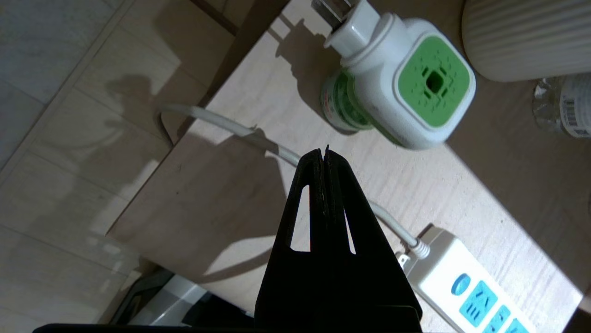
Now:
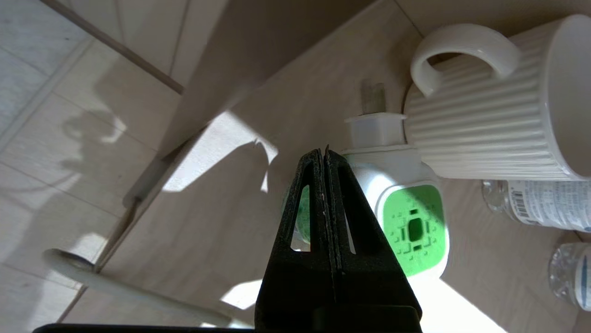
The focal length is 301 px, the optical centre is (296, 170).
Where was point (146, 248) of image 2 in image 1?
[236, 98]
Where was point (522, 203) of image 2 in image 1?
[572, 111]
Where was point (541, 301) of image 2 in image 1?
[576, 223]
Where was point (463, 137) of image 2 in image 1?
[520, 26]
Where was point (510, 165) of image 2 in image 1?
[565, 50]
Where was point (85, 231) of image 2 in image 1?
[145, 157]
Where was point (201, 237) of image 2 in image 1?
[277, 97]
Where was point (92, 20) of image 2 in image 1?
out of view
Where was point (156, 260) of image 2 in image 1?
[243, 110]
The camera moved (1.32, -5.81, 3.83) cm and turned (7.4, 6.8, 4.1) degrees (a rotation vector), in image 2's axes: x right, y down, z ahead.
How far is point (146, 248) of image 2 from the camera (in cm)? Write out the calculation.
In image 1: (236, 98)
Lens distortion: small
Corrected for the turn = (236, 98) rotated by (-7.4, -6.8, -4.1) degrees = (196, 142)
Disparity in y = 142 - 248 = -106 px
Pixels from centre = 142 - 170 = -28 px
Depth = (focal length × move down - pixels from centre × move ahead) / disparity = (301 × (-5.81) - (-28) × 3.83) / (-106) = (-1748.81 - (-107.24)) / (-106) = -1641.57 / (-106) = 15.5 cm
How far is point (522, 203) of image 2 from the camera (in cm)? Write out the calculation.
In image 1: (572, 111)
Lens distortion: small
Corrected for the turn = (572, 111) rotated by (-7.4, -6.8, -4.1) degrees = (505, 138)
Disparity in y = 138 - 203 = -65 px
Pixels from centre = 138 - 170 = -32 px
Depth = (focal length × move down - pixels from centre × move ahead) / disparity = (301 × (-5.81) - (-32) × 3.83) / (-65) = (-1748.81 - (-122.56)) / (-65) = -1626.25 / (-65) = 25.0 cm
